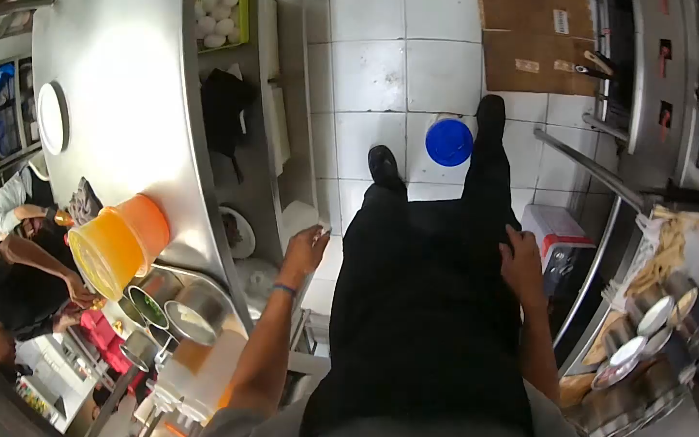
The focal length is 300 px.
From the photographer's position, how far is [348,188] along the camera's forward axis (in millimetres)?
1311

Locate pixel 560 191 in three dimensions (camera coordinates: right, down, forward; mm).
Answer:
(929, -102, 1071)

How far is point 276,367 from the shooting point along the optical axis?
0.42m

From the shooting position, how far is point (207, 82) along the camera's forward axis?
26.31 inches

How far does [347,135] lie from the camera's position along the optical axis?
1199 mm

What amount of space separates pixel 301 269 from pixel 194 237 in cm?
21.1

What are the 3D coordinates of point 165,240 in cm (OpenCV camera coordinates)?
(-34.8, 4.7, 48.8)

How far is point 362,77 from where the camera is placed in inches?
42.11

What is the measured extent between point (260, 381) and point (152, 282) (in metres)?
0.31

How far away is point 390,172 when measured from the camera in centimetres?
119.6

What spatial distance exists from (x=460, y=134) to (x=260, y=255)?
0.77 m

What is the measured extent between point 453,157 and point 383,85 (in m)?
0.40

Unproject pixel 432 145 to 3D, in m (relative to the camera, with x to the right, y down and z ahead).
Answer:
(0.276, -0.239, 0.944)

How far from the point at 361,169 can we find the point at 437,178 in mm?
322

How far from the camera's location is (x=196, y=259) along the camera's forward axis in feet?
1.70

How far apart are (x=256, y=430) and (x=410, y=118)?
111.8 centimetres

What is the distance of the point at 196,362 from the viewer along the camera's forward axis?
51.9 centimetres

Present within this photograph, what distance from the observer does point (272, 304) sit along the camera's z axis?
485 millimetres
